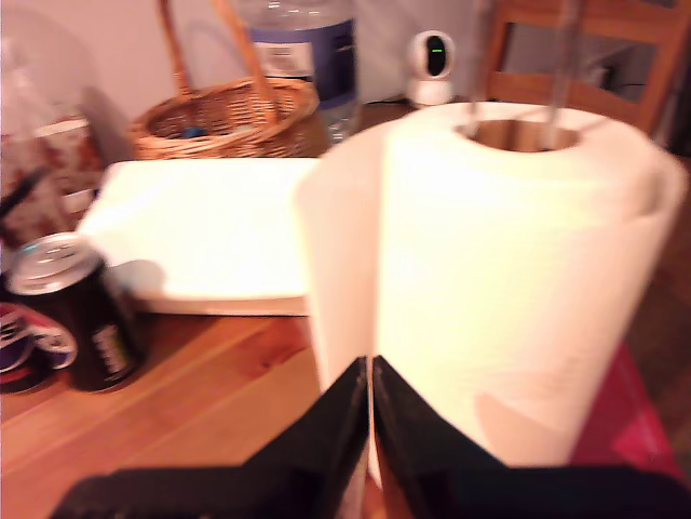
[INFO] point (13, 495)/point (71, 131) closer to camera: point (13, 495)
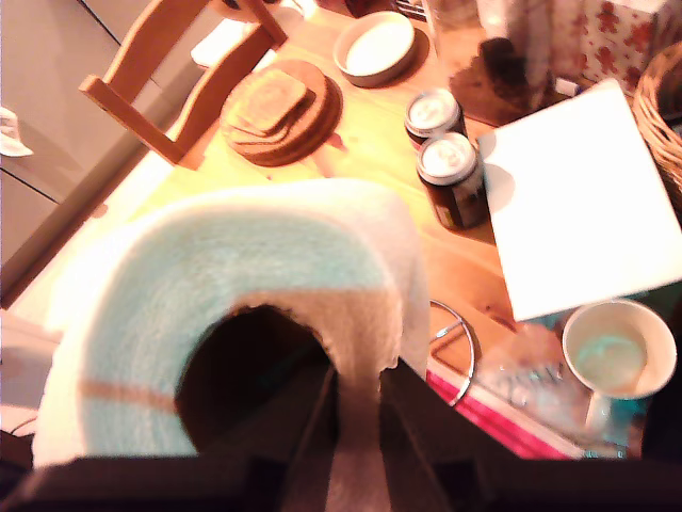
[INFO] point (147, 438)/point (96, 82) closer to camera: point (147, 438)
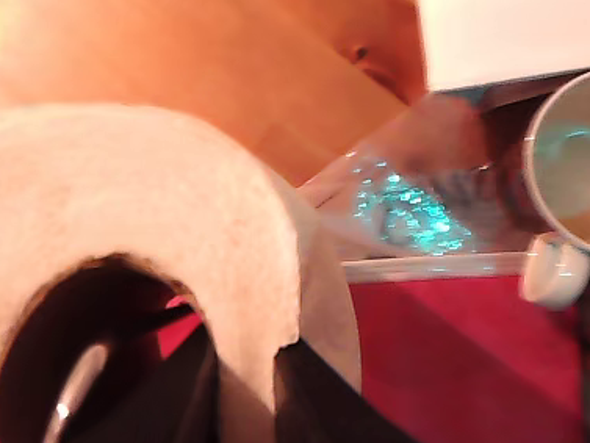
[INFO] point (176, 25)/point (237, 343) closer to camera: point (237, 343)
